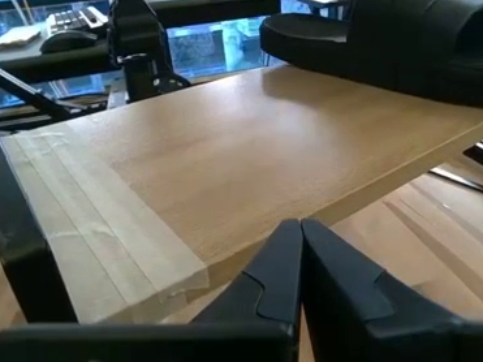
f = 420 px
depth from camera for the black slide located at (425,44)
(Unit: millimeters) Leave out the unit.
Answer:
260
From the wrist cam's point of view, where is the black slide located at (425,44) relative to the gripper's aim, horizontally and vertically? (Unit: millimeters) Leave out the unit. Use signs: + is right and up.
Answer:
89, 33
